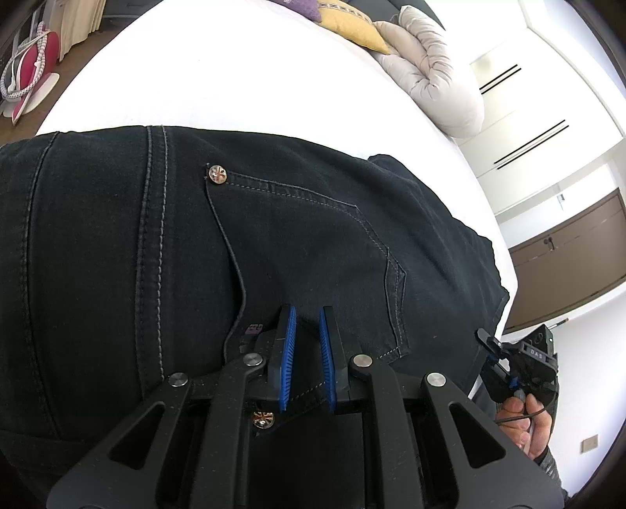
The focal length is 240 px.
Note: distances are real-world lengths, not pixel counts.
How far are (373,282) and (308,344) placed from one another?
0.236 ft

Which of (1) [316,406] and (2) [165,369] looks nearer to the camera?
(2) [165,369]

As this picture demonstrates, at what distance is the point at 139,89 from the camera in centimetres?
13.0

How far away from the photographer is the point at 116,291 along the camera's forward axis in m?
0.068

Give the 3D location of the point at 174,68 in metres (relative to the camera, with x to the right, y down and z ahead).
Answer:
(-0.134, -0.185, 0.157)

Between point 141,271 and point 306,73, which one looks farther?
point 306,73

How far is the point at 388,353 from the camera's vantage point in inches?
6.14

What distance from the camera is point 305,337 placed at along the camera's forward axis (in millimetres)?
120

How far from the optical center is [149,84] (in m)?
0.136

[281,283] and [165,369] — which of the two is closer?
[165,369]

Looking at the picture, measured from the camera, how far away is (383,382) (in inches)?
2.56

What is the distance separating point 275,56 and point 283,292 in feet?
1.167

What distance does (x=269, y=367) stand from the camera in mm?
74

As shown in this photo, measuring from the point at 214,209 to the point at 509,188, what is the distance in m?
2.765

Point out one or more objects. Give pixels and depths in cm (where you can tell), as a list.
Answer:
- rolled beige duvet (430, 66): 77.3 cm
- white bed (214, 70): 18.7 cm
- yellow pillow (351, 27)

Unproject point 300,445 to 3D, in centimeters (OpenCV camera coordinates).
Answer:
(-0.4, 9.8, 9.5)

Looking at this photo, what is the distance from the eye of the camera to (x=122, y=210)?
73 mm

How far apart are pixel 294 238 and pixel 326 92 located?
0.293m
